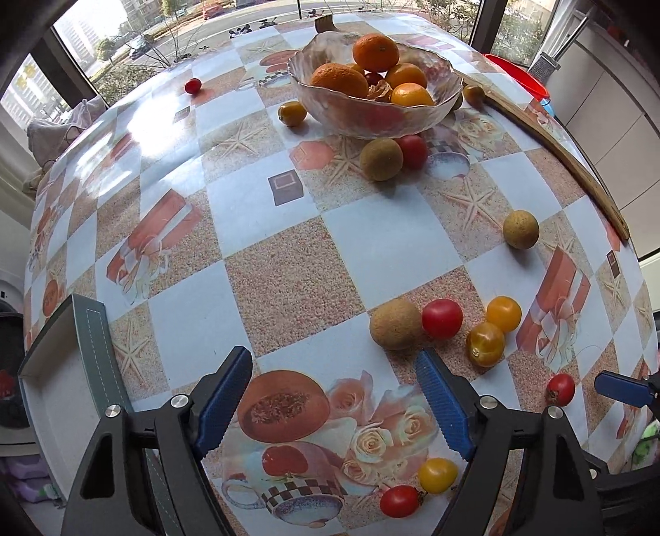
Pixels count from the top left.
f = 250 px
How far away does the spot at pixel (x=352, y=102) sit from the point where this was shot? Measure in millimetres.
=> 117 mm
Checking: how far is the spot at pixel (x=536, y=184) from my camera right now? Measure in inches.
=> 6.1 in
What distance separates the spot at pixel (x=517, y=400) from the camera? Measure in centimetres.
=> 11.6 cm
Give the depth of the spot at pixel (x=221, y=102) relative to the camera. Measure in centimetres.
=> 19.1 cm
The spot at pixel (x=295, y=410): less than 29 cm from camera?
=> yes
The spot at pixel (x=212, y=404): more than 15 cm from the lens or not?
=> no
